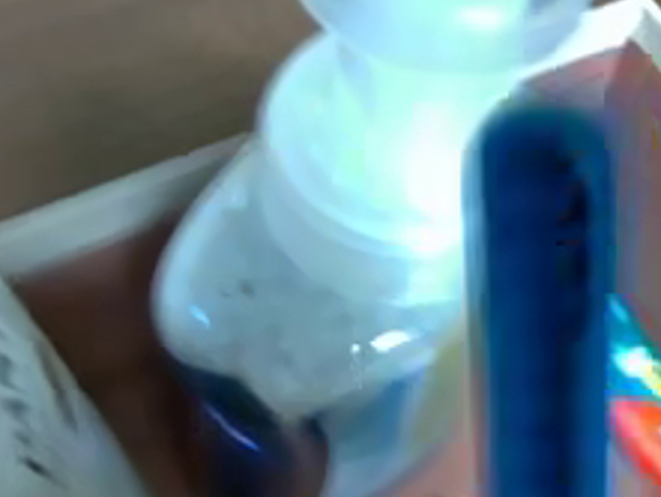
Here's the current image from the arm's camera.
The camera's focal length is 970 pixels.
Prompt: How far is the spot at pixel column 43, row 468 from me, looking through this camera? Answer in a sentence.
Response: The estimated depth of the spot at pixel column 43, row 468 from the camera is 10.5 centimeters.

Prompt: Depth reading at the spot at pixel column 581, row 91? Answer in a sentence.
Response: Along the camera's viewing axis, the spot at pixel column 581, row 91 is 22.1 centimeters out.

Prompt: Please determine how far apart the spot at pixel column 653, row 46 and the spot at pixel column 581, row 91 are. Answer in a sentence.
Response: The distance separating the spot at pixel column 653, row 46 and the spot at pixel column 581, row 91 is roughly 2.1 centimeters.

